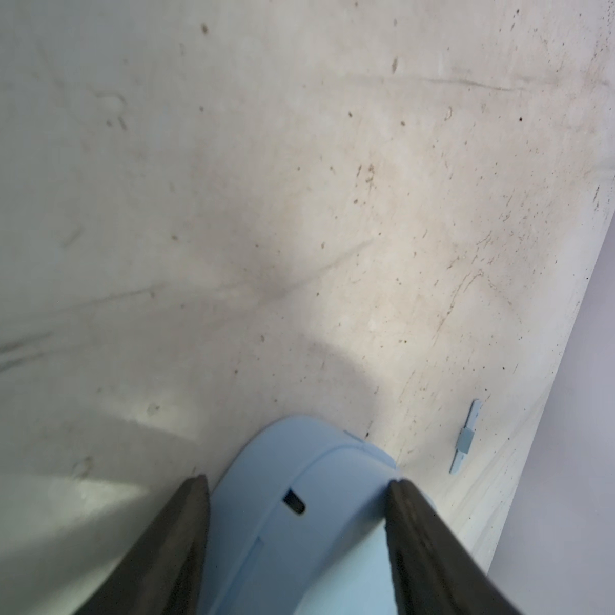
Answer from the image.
[request] what depth is the flat light-blue plastic cover @ (465, 437) at
Reply in plain English.
[reply] Looks like 10.2 inches.
[request] to reach the flat light-blue plastic cover @ (465, 437) do the jaws go right? (Y/N)
[reply] Y.
